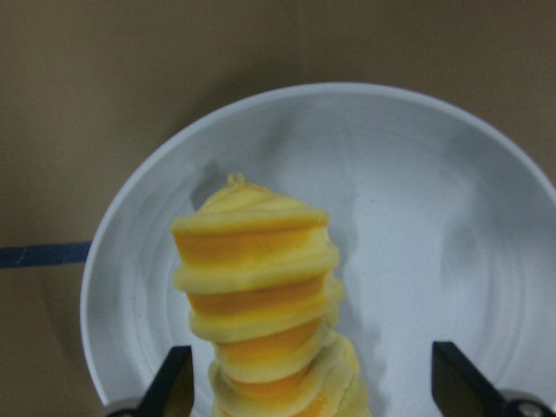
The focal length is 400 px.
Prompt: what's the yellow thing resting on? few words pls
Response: on a white plate

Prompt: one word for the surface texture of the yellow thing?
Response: ridged

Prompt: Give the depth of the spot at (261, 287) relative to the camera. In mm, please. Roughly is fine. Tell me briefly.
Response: The spot at (261, 287) sits about 127 millimeters away.

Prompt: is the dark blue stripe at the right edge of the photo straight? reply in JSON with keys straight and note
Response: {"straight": true, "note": "the stripe is at the left edge, not the right"}

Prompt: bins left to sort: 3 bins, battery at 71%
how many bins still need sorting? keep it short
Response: 3 bins

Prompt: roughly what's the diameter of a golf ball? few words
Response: about 43 mm

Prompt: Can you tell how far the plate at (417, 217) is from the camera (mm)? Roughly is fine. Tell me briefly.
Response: I'd say 169 millimeters.

